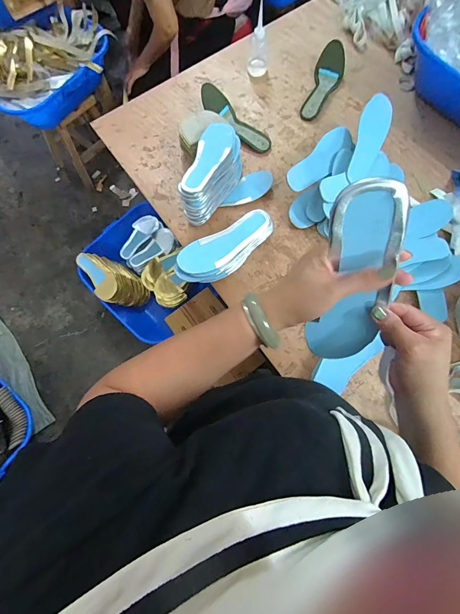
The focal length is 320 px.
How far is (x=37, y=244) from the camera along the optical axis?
166.7cm

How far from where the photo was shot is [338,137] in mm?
847

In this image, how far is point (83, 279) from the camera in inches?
54.90

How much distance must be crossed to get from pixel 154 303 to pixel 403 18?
4.507 feet

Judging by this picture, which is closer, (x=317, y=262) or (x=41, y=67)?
(x=317, y=262)

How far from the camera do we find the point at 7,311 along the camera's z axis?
1547 millimetres

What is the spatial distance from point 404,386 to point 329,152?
698mm

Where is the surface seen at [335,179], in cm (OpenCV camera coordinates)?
(26.6, -32.2, 80.0)

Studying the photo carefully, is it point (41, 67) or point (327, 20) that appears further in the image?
point (41, 67)

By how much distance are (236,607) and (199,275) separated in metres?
0.660

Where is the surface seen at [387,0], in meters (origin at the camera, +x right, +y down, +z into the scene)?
(0.504, -0.984, 1.017)

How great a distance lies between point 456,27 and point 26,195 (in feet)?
6.423

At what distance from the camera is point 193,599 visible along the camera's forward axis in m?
0.129

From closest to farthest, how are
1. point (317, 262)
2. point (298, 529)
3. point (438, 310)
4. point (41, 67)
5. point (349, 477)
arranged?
point (298, 529) → point (349, 477) → point (317, 262) → point (438, 310) → point (41, 67)

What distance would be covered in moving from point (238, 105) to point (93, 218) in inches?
41.52

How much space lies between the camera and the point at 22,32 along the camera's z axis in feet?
4.066

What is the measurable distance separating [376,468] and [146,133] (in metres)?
1.044

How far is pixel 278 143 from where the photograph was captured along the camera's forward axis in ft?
3.088

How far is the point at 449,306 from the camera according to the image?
0.798 m

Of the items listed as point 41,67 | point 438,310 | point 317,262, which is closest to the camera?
point 317,262

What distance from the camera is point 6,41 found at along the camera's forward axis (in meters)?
1.246

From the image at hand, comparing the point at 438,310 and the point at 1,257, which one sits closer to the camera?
the point at 438,310

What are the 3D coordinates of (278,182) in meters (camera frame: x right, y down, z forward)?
(0.137, -0.352, 0.898)
